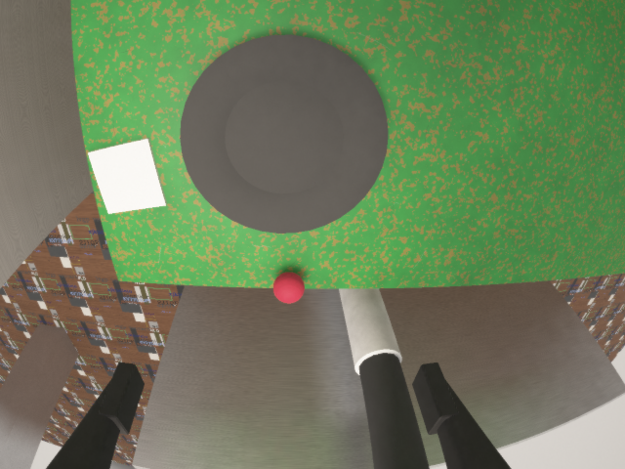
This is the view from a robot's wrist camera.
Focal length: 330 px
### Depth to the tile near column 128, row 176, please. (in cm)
35.3 centimeters.

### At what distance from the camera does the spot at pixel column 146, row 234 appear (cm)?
Its depth is about 40.5 centimeters.

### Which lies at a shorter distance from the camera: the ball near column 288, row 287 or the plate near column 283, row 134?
The plate, by the look of it.

